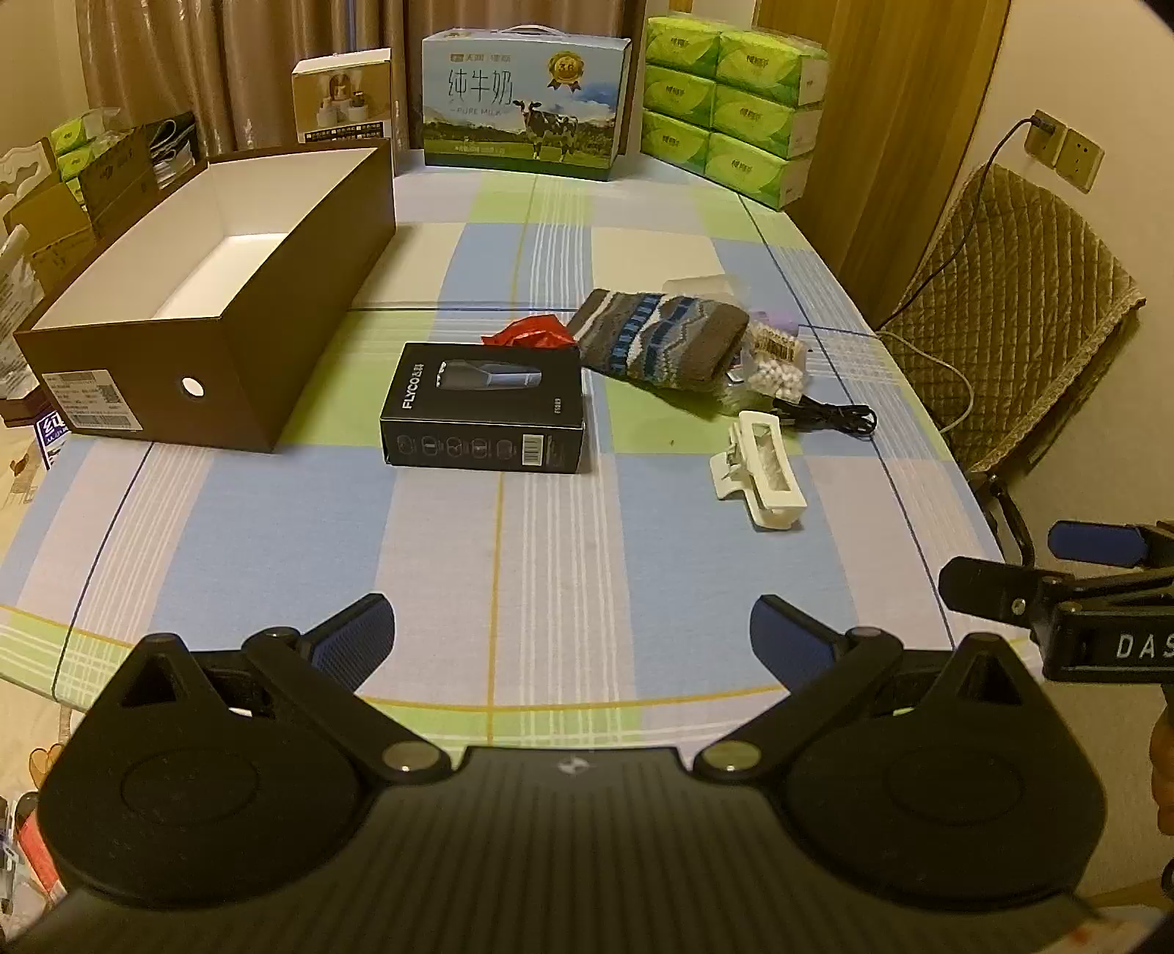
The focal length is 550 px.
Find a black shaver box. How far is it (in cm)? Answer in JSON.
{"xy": [483, 404], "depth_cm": 33.2}
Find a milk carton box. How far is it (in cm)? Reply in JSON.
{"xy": [525, 102], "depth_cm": 61.0}
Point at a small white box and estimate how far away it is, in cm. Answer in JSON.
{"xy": [340, 96], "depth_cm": 54.2}
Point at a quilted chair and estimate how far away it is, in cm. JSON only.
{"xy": [1020, 315], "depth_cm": 63.6}
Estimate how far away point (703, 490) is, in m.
0.36
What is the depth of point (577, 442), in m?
0.34
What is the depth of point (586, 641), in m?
0.28
